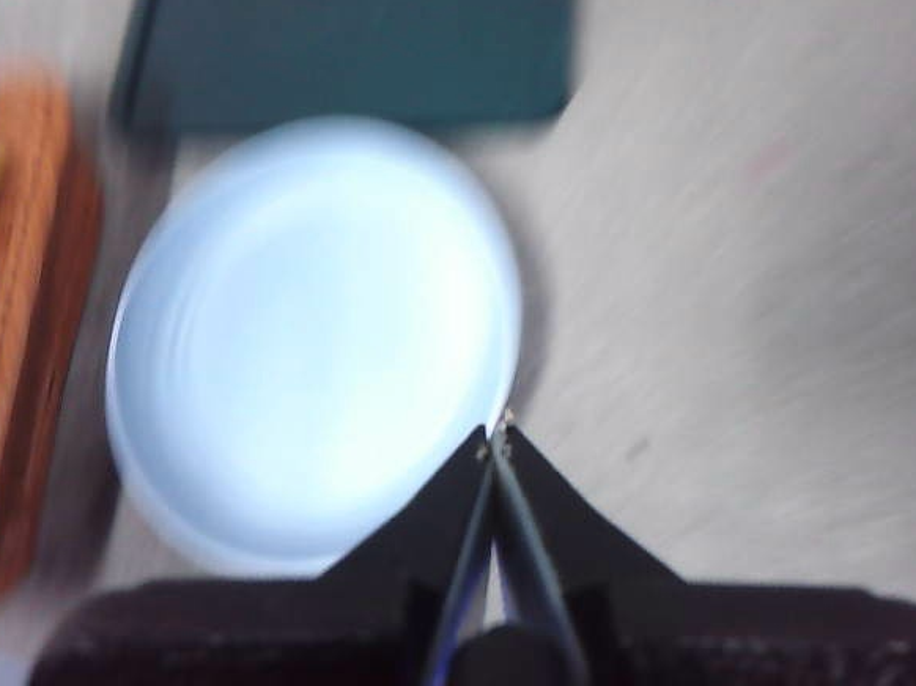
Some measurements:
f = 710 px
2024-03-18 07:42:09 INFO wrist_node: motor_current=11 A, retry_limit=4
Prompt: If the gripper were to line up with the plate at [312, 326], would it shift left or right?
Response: left

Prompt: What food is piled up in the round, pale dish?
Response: None; the dish is empty.

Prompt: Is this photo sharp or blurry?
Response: The photo is blurry, with most of the scene out of focus or smeared by motion.

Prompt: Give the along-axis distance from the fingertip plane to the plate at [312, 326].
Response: approximately 20.7 cm

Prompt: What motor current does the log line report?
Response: 11 A

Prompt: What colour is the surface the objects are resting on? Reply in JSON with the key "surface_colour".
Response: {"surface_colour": "grey"}

